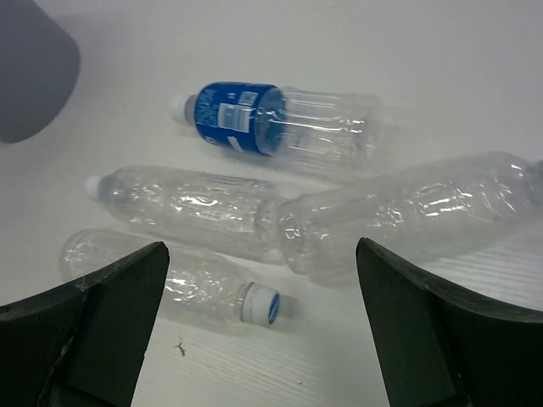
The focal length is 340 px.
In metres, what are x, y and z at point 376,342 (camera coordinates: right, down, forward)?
(0.039, 0.052, 0.126)

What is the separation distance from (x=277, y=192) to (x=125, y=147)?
8.48 inches

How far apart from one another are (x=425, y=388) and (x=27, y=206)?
51.3 centimetres

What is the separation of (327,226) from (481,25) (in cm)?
23.7

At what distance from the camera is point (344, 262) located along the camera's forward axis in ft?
0.933

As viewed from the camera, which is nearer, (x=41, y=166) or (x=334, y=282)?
(x=334, y=282)

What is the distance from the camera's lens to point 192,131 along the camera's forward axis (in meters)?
0.384

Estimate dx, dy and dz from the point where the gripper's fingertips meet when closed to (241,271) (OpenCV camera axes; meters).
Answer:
(-0.023, 0.040, 0.153)

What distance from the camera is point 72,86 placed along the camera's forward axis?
480mm

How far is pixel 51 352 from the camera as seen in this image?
0.074 metres

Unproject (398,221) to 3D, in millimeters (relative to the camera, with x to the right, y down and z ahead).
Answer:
(104, 13, 279)

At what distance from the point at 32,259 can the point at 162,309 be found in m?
0.207

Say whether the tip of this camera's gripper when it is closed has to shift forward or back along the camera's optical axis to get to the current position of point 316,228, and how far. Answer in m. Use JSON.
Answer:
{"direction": "forward", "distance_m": 0.152}

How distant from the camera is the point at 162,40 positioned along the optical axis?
45.2 centimetres

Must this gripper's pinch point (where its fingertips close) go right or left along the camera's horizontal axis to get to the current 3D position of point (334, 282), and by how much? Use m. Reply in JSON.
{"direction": "right", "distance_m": 0.057}

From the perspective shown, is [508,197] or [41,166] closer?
[508,197]

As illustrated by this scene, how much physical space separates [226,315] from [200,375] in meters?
0.063

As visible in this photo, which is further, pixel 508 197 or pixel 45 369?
pixel 508 197

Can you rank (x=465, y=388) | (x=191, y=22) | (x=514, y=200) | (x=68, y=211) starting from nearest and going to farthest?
(x=465, y=388), (x=514, y=200), (x=68, y=211), (x=191, y=22)

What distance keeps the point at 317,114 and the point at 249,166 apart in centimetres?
8.6

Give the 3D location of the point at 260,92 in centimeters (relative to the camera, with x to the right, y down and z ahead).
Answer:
(-1.1, -9.9, 29.2)

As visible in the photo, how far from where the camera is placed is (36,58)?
423 mm

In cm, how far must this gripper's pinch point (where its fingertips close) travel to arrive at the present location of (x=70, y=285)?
7.5

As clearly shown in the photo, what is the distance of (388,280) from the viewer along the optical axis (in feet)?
0.367

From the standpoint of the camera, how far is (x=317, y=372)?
0.265 m

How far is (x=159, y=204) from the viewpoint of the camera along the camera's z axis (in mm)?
336

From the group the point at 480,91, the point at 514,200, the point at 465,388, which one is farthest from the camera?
the point at 480,91
